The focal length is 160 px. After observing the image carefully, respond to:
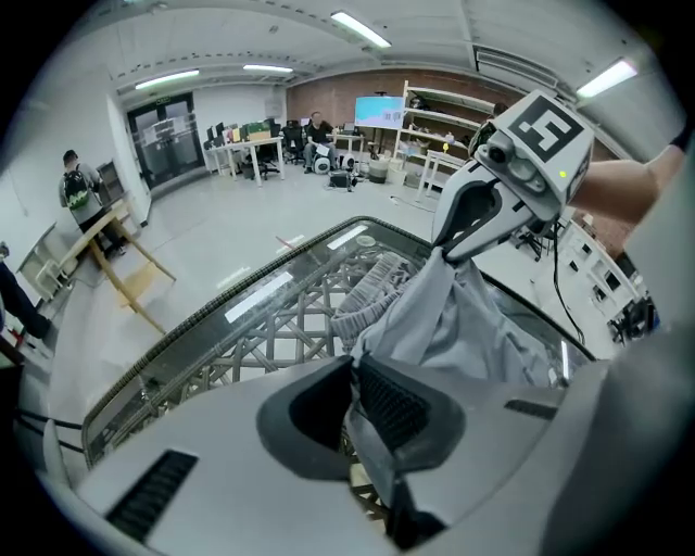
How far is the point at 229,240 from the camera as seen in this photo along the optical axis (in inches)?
53.21

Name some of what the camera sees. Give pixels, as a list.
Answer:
- fabric (430, 314)

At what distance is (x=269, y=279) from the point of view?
20.5cm

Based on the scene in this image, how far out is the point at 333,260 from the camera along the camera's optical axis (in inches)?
9.65

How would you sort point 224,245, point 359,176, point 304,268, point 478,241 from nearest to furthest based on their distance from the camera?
point 478,241
point 304,268
point 224,245
point 359,176

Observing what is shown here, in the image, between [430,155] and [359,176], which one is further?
[359,176]

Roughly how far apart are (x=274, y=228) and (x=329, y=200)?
896 millimetres

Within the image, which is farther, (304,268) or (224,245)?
(224,245)

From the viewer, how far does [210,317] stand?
0.513 feet

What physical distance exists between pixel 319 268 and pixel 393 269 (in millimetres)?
102

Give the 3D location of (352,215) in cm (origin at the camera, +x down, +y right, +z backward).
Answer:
(-70.0, 2.4, -180.4)

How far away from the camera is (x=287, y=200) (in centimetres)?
200.7

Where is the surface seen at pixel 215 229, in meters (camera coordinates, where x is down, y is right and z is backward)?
(-0.519, -1.481, -1.471)

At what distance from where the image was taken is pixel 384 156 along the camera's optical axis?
259.9cm

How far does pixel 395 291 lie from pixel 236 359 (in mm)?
184

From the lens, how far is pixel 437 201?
2.356 m

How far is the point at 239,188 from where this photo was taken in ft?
7.730

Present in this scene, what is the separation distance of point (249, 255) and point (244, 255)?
40 millimetres
